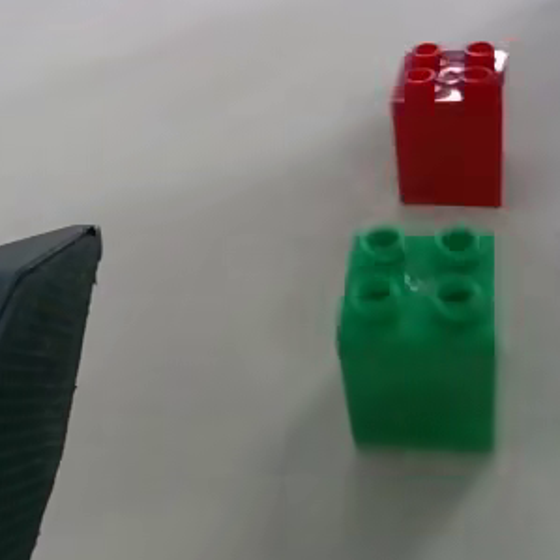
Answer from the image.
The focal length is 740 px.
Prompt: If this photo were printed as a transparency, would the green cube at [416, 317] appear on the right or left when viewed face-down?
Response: Left

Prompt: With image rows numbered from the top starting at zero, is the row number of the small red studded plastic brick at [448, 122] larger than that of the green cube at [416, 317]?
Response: No

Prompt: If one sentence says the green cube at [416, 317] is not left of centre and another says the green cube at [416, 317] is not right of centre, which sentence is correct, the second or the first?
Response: The first

